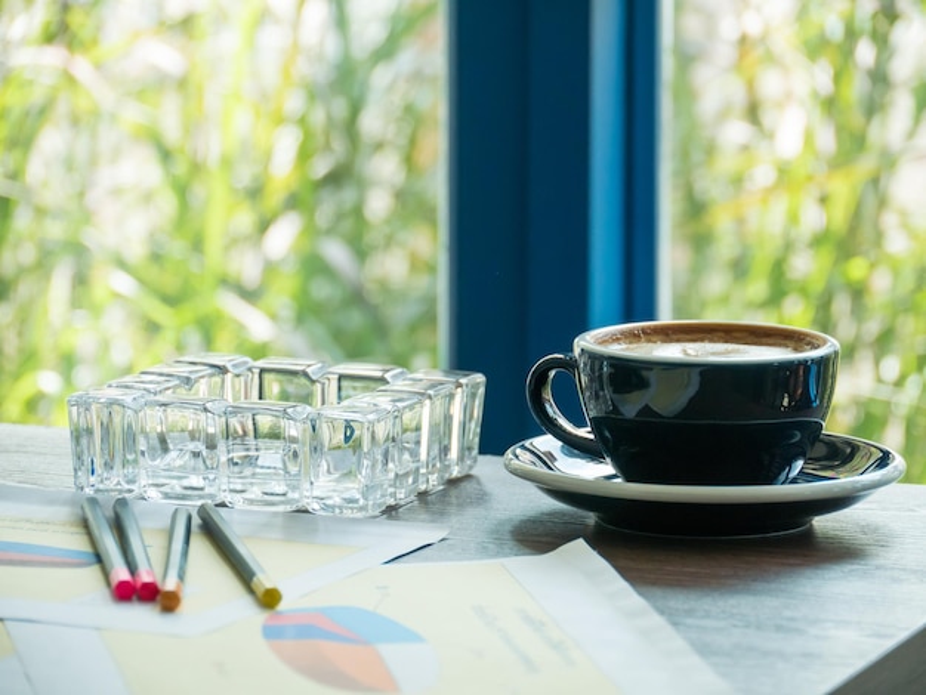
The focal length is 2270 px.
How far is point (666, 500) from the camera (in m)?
0.839
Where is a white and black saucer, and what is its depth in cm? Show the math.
Pixel: (709, 503)
Endpoints: (514, 473), (904, 470)
Apparent span = sqrt((904 - 514)^2 + (473 - 470)^2) = 390 px
True span: about 14.6 cm
Distance = focal length * true span / apparent span = 2270 * 14.6 / 390 = 85.0 cm
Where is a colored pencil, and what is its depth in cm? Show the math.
Pixel: (240, 556)
Endpoints: (200, 504), (277, 605)
Apparent span = sqrt((277 - 200)^2 + (605 - 504)^2) = 127 px
True span: about 4.5 cm
Distance = focal length * true span / apparent span = 2270 * 4.5 / 127 = 80.4 cm
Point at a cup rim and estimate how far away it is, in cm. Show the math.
Pixel: (732, 326)
Endpoints: (576, 340), (839, 346)
Apparent span = sqrt((839 - 576)^2 + (346 - 340)^2) = 263 px
True span: about 10.2 cm
Distance = focal length * true span / apparent span = 2270 * 10.2 / 263 = 88.0 cm
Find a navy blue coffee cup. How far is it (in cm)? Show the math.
Pixel: (693, 398)
Endpoints: (527, 398), (832, 401)
Apparent span = sqrt((832 - 527)^2 + (401 - 398)^2) = 305 px
True span: about 11.5 cm
Distance = focal length * true span / apparent span = 2270 * 11.5 / 305 = 85.6 cm
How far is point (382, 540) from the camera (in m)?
0.852
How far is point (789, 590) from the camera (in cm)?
79.5
